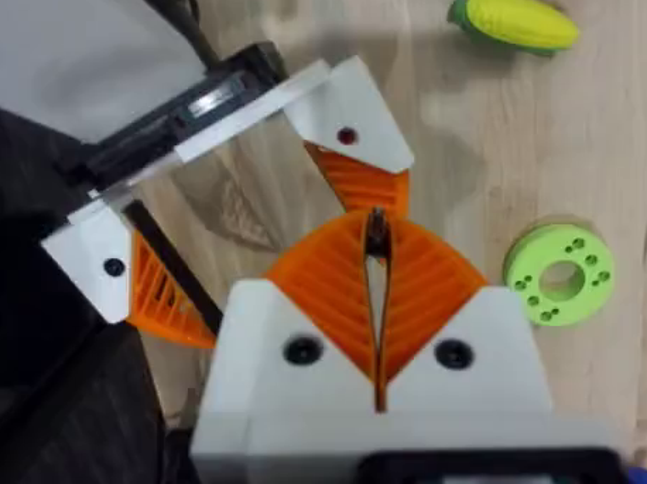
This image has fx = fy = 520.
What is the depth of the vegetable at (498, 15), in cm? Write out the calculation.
Real size ~ 9.1 cm
Edge pixels: (451, 3), (577, 37)
Size in the image = sqrt((577 - 451)**2 + (37 - 3)**2) = 131 px
Distance = focal length * real size / size in the image = 520 * 9.1 / 131 = 36.1 cm
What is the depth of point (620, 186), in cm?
41.8
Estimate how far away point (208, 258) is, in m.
0.432
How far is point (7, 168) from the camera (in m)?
1.096
